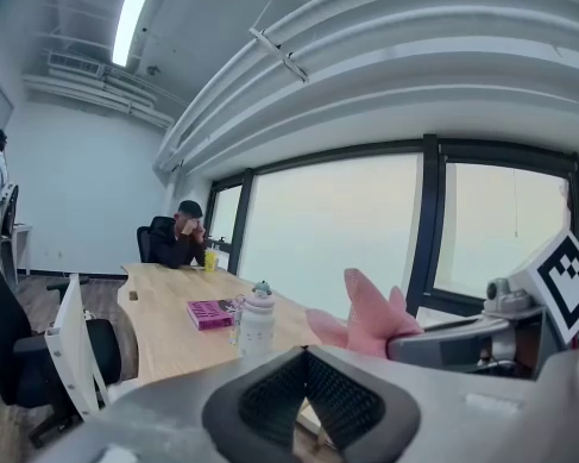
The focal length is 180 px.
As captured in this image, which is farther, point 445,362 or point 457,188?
point 457,188

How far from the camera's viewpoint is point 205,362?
0.317 metres

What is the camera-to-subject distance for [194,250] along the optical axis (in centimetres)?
134.3

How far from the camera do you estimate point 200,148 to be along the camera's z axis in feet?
6.759

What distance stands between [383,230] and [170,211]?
2986 millimetres

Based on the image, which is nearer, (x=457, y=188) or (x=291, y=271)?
(x=457, y=188)

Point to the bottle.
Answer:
(258, 319)

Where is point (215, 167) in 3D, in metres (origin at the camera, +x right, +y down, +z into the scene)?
(-0.847, -0.750, 1.969)

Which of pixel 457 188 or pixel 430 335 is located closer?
pixel 430 335

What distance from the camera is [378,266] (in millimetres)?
971

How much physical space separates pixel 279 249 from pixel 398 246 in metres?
0.928

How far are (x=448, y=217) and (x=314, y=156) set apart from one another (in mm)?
1011

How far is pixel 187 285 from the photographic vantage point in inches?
32.85

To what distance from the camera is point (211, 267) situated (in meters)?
1.245

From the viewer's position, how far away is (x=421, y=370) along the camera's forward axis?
5.2 centimetres

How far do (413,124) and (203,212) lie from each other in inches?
97.94

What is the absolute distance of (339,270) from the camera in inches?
44.57

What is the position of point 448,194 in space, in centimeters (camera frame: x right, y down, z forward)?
(84.1, -21.9, 75.9)
